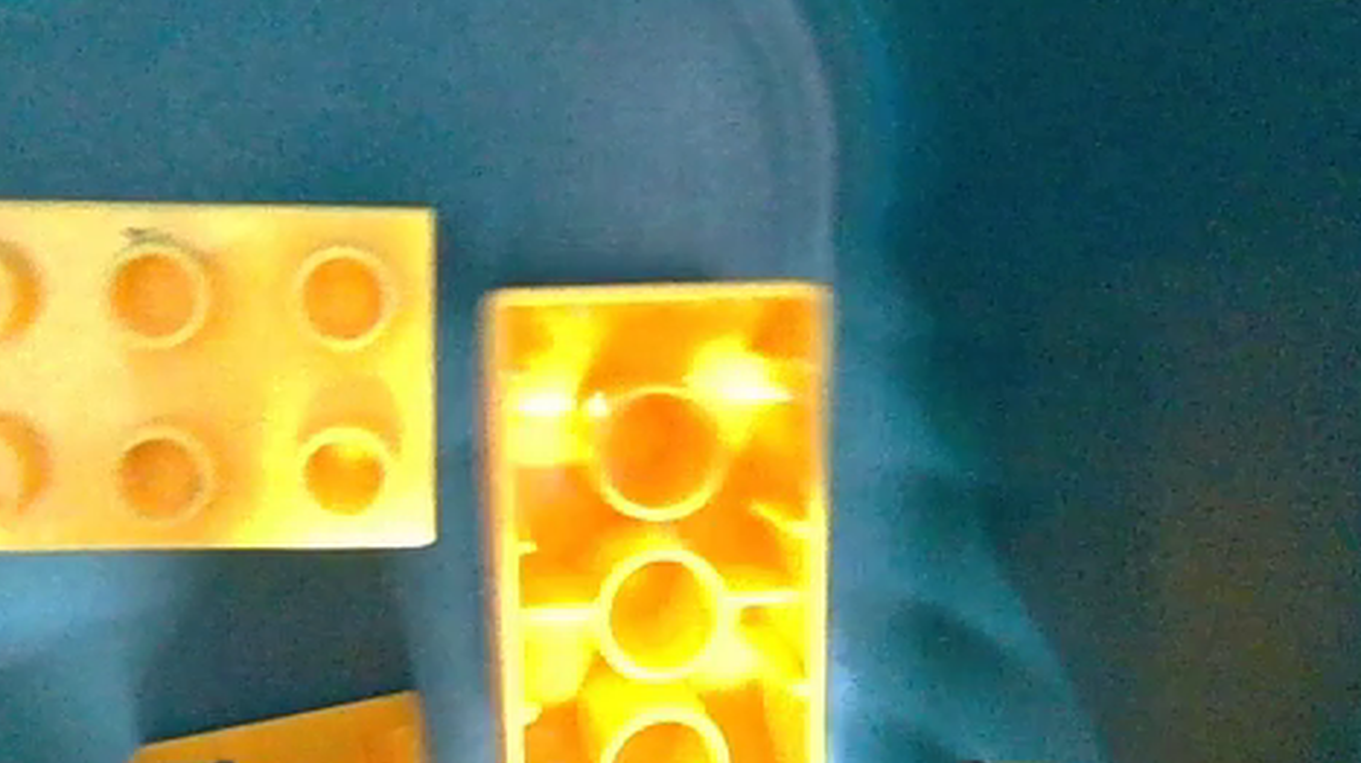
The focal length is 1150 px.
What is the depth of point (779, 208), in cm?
12.7
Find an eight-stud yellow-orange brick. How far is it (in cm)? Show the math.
Location: (53, 417)
Edges: (53, 202), (53, 551)
Size in pixels = 551 - 202 = 349 px
Real size ≈ 3.2 cm
Distance = focal length × real size / size in pixels = 1150 × 3.2 / 349 = 10.5 cm
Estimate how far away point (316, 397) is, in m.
0.11
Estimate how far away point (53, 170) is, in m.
0.12
